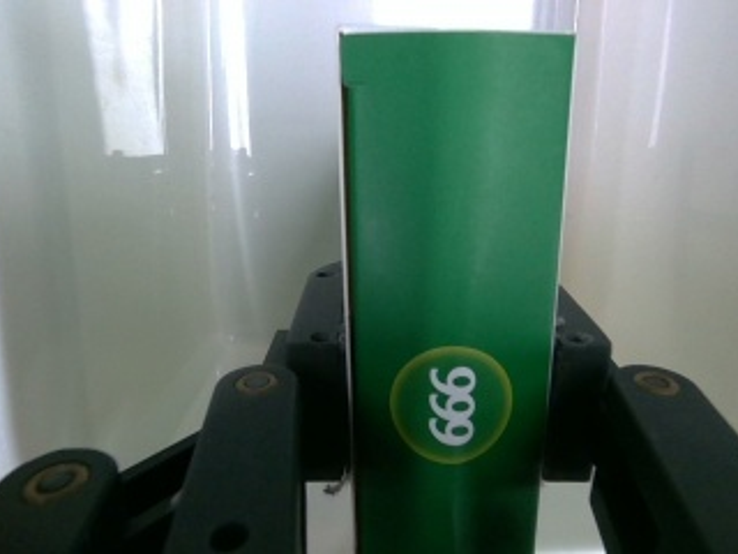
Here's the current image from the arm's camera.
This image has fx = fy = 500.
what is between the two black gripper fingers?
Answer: a green box
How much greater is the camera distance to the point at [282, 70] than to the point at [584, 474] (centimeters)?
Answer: about 11.7 cm
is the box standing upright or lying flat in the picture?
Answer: standing upright
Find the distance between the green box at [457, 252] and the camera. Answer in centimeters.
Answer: about 6.6 cm
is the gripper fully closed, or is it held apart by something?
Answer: it's partly open, with its jaws held apart by the green box.
